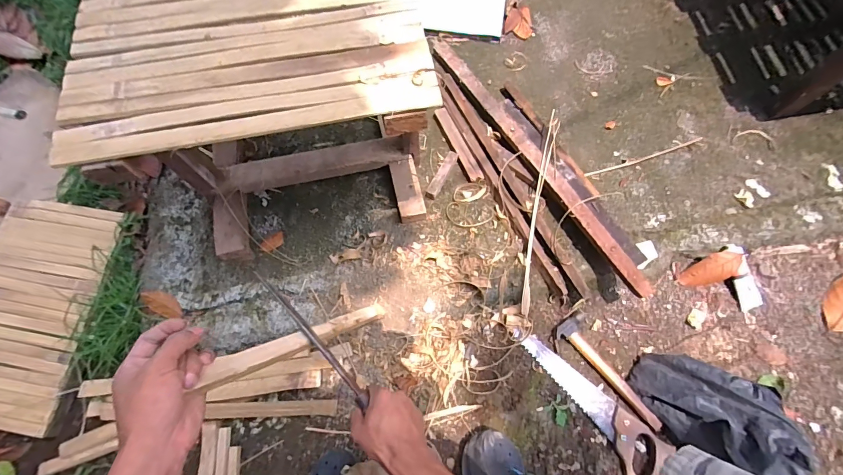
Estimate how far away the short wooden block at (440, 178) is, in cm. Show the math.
Edges: (455, 152), (428, 197)
True size across the view ≈ 12.1 cm
Size in pixels = sqrt((455 - 428)^2 + (197 - 152)^2) = 52 px
Focal length ≈ 370 px
Distance from the camera = focal length * true size / size in pixels = 370 * 12.1 / 52 = 86.1 cm
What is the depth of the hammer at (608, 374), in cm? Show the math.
Edges: (569, 316), (655, 431)
True size across the view ≈ 28.7 cm
Size in pixels = sqrt((655 - 569)^2 + (431 - 316)^2) = 144 px
Distance from the camera = focal length * true size / size in pixels = 370 * 28.7 / 144 = 73.7 cm
